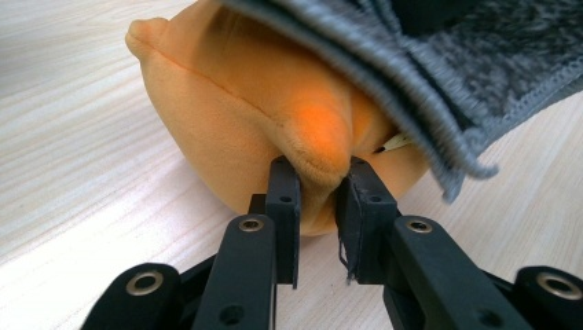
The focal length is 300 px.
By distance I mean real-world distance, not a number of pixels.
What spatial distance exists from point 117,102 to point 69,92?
0.102ft

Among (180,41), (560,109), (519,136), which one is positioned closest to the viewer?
(180,41)

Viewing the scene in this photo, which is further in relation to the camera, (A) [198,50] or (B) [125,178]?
(B) [125,178]

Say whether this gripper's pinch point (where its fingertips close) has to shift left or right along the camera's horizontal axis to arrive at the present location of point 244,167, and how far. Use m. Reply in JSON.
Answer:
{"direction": "left", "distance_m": 0.026}

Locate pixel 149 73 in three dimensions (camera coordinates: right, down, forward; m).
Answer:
(-0.048, -0.031, 0.101)

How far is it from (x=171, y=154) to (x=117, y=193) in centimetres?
3.5

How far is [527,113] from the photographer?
89 millimetres

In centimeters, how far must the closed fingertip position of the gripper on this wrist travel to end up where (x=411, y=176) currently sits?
3.9

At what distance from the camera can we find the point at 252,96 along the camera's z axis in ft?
0.323

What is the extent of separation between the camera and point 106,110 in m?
0.187

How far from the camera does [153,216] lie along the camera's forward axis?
0.499 feet

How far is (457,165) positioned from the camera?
0.102m

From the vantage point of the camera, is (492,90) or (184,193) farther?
(184,193)

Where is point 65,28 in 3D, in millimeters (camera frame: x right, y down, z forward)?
(-175, -106, 229)

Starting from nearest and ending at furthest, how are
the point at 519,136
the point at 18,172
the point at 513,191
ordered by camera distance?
the point at 18,172 < the point at 513,191 < the point at 519,136

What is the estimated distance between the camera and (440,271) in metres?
0.056

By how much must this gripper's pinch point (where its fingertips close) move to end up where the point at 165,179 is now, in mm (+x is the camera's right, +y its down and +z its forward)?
(-80, 0, 52)

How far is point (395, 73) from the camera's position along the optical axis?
0.293ft

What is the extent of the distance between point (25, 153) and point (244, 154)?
0.474 feet

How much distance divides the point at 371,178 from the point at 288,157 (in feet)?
0.083

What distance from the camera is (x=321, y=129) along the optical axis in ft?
0.272

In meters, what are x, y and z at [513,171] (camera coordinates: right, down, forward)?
(0.157, 0.004, 0.210)

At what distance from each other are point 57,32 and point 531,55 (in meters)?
0.293

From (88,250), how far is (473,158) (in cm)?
16.6

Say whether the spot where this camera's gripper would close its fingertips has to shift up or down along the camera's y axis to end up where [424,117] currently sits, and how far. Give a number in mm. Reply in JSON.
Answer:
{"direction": "up", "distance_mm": 23}

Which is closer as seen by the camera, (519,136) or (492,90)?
(492,90)

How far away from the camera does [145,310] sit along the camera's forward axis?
50mm
